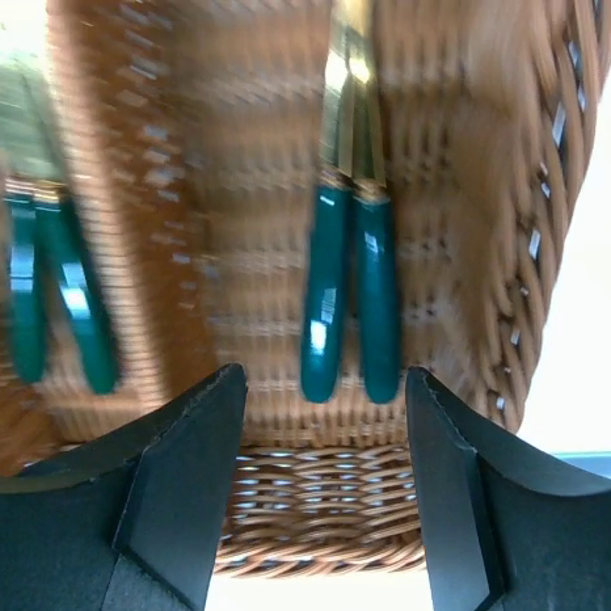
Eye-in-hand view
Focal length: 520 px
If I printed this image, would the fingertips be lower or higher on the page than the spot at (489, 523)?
Higher

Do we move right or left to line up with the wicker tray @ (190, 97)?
Left

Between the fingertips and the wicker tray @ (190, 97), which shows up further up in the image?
The wicker tray @ (190, 97)

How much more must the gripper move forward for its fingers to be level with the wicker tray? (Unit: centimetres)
6.2 cm

